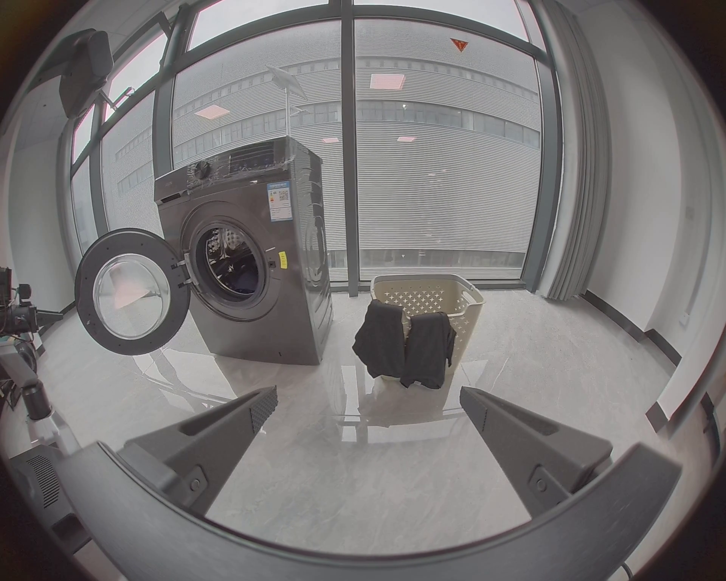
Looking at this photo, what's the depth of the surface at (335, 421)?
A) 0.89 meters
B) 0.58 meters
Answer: B
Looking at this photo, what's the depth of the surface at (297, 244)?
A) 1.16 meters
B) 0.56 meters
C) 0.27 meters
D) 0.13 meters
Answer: B
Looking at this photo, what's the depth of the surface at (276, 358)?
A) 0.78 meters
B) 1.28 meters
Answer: A
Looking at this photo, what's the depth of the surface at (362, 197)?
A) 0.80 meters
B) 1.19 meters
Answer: B
